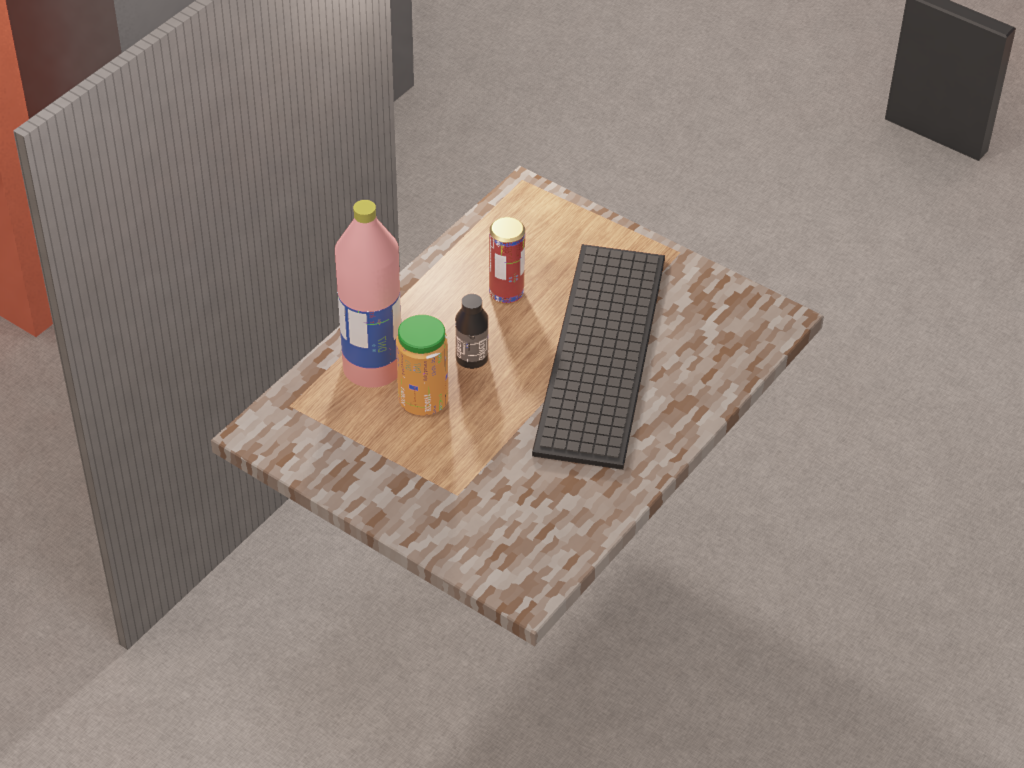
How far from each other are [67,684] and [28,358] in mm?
780

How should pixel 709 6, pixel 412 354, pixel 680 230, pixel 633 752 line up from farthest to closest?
pixel 709 6 > pixel 680 230 > pixel 633 752 > pixel 412 354

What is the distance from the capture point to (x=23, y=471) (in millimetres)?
3909

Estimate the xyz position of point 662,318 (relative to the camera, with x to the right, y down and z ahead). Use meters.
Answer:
(0.225, -0.098, 3.193)

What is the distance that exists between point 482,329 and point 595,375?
17.8cm

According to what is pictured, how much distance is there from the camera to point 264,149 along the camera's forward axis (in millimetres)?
3291

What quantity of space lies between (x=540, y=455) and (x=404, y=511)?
212 millimetres

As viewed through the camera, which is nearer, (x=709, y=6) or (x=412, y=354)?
(x=412, y=354)

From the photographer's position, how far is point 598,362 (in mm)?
3109

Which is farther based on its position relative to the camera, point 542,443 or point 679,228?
point 679,228

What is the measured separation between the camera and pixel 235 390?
3.54 metres

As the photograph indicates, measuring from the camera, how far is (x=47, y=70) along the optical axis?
397.6 centimetres

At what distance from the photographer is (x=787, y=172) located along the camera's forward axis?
4.50 metres

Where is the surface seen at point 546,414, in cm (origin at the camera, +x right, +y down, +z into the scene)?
(4.9, 4.3, 303.8)

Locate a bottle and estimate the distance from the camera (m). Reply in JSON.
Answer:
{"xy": [368, 298], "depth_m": 2.957}

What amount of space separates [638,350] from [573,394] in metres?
0.13

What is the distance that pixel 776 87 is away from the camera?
4695mm

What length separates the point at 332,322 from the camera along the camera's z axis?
146.15 inches
